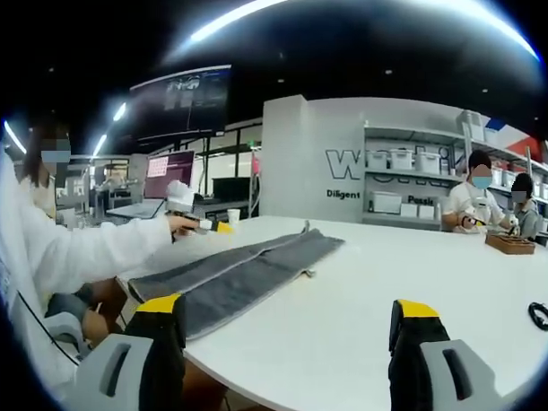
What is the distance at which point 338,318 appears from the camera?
0.26 metres

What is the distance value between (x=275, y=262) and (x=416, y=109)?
3221mm

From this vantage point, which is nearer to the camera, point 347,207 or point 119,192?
point 347,207

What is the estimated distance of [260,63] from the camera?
2.20 meters

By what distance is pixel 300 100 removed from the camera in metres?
2.84

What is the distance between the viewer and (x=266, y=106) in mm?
3099

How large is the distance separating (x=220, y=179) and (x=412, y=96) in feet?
13.50

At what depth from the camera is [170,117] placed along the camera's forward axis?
0.69 m

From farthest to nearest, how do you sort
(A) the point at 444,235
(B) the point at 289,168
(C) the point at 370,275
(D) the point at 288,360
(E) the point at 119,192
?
(E) the point at 119,192
(B) the point at 289,168
(A) the point at 444,235
(C) the point at 370,275
(D) the point at 288,360

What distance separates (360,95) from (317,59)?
972 millimetres

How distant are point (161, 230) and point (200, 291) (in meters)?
0.16

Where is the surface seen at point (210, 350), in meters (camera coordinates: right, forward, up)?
(-0.087, 0.186, -0.189)

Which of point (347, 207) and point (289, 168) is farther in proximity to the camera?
point (289, 168)

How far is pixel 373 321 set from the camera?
0.783 feet

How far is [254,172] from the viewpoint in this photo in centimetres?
305.6

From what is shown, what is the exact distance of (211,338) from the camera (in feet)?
0.69

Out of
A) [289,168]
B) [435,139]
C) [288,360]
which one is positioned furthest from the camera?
[289,168]

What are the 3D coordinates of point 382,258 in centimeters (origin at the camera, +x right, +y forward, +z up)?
(35.1, 52.7, -17.1)

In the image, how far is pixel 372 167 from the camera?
2.15 metres

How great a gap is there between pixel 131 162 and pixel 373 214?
21.185 feet

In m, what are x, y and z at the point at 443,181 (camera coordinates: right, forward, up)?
(2.535, 1.992, 0.404)

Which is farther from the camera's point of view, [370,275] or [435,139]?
[435,139]

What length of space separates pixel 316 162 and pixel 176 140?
2.50 metres
